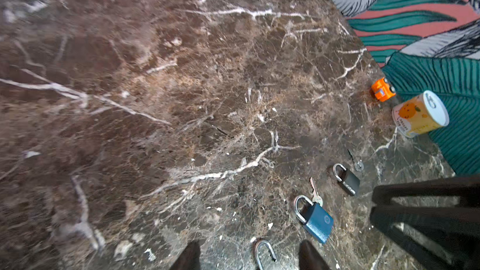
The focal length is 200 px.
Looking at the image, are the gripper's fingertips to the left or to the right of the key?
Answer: left
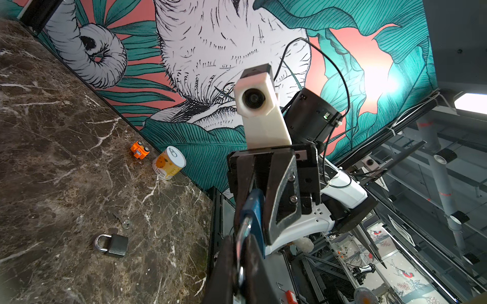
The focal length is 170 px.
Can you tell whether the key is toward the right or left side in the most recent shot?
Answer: left
